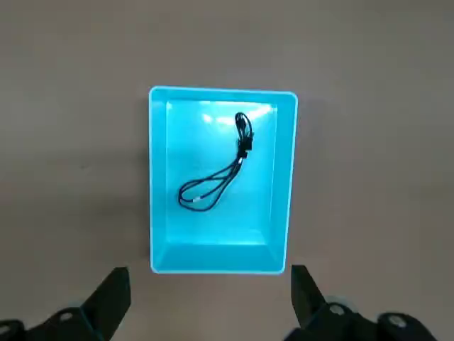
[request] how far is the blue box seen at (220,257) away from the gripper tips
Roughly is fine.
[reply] 16 in
